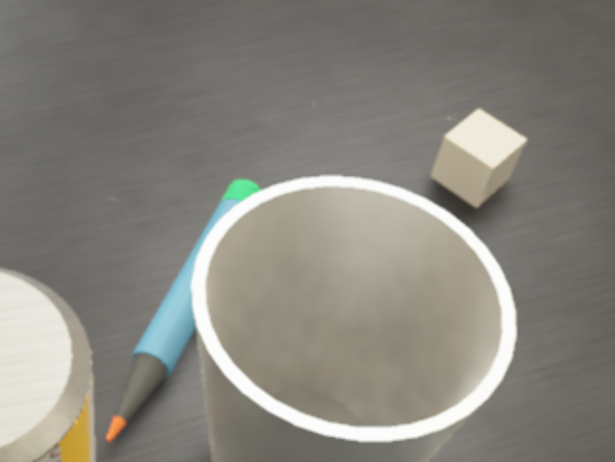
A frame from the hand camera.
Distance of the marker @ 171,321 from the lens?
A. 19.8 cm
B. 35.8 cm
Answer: B.
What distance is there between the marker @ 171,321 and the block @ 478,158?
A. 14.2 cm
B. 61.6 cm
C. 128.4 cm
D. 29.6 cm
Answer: A.
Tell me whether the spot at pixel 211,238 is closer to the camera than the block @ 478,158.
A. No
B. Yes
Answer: B.
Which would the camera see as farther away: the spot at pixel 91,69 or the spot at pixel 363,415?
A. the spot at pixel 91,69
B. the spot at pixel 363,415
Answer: A.
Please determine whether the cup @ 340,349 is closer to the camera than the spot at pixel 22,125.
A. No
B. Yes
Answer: B.
